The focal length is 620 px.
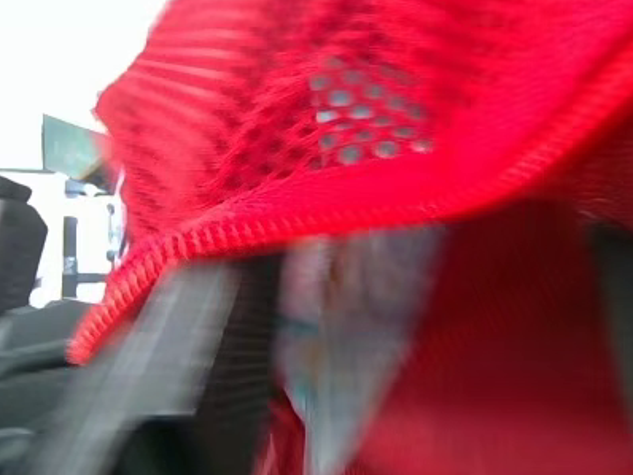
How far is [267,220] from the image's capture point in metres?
0.068

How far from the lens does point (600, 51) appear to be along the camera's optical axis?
0.196 ft

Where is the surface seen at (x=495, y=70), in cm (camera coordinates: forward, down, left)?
(7.3, -2.0, -2.2)

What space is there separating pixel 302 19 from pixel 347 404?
77 mm

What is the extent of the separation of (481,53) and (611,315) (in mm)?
42

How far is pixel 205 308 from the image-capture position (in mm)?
66

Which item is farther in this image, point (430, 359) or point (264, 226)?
point (430, 359)

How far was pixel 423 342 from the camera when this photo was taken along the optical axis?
116 mm

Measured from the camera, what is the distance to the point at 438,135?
0.246 ft

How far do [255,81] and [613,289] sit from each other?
57 mm

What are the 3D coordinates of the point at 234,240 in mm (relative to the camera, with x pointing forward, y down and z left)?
(69, 0, 9)

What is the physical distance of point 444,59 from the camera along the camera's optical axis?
0.075 meters

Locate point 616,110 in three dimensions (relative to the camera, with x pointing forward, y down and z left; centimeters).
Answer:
(6.0, -1.3, -3.1)

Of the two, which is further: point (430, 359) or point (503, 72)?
point (430, 359)

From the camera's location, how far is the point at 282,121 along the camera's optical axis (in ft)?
0.273

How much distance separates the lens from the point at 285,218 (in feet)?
0.222

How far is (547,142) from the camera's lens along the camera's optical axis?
0.063 metres

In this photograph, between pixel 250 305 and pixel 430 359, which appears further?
pixel 430 359
